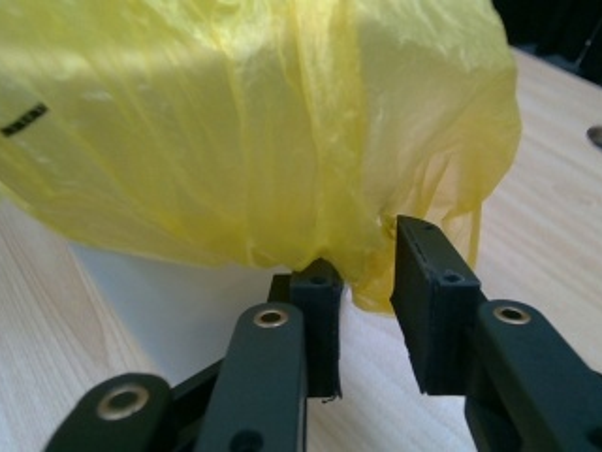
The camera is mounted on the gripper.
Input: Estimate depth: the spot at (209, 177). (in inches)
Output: It's roughly 4.1 in from the lens.
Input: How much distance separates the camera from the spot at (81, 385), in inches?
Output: The camera is 7.2 in from the spot at (81, 385).
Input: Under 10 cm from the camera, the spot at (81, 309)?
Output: No.
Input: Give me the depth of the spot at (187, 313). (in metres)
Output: Looks like 0.207 m.
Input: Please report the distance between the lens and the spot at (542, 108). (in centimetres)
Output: That's 35.3 cm.
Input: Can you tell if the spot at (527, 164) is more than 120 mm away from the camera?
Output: Yes.
